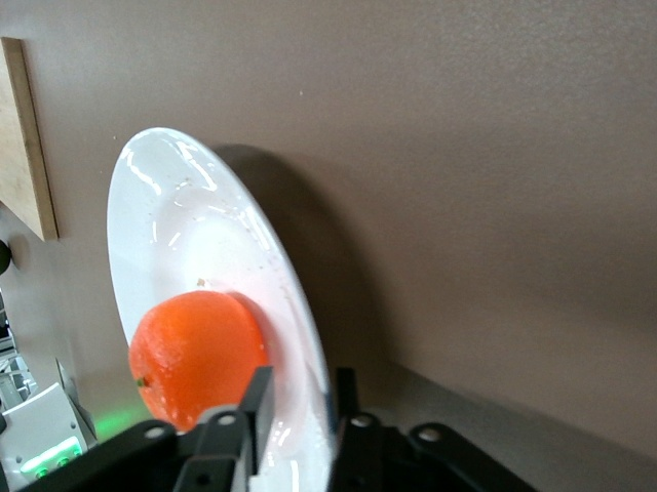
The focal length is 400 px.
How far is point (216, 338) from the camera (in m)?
0.18
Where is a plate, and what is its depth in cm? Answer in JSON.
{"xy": [188, 230], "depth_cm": 21.9}
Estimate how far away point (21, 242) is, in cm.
68.5
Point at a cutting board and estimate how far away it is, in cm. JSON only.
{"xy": [24, 179], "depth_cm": 48.9}
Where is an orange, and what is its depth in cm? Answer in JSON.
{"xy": [197, 345], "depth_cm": 17.7}
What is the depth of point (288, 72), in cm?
16.7
